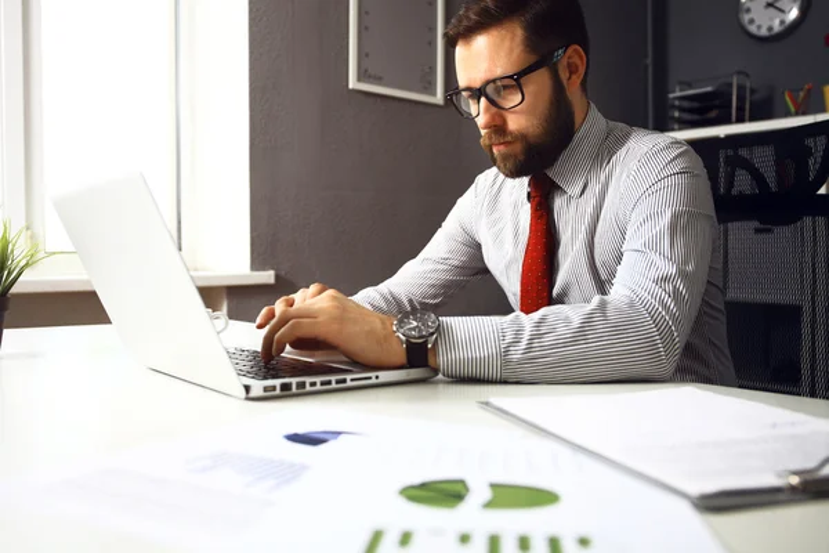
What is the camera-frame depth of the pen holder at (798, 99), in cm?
313.5
